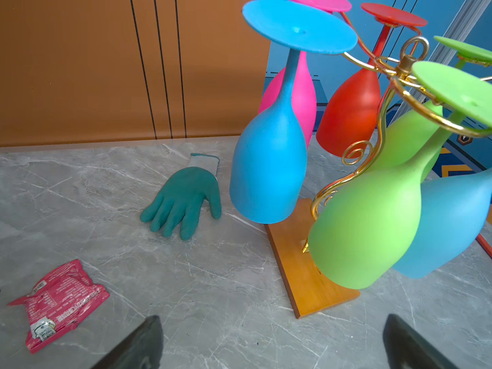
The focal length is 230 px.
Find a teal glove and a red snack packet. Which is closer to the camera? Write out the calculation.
Teal glove: pixel (191, 186), depth ≈ 46.1 cm
Red snack packet: pixel (65, 297), depth ≈ 30.3 cm
Compare the depths: 30.3 < 46.1
Answer: red snack packet
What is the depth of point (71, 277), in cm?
32.0
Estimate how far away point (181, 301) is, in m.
0.345
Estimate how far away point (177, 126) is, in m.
0.589
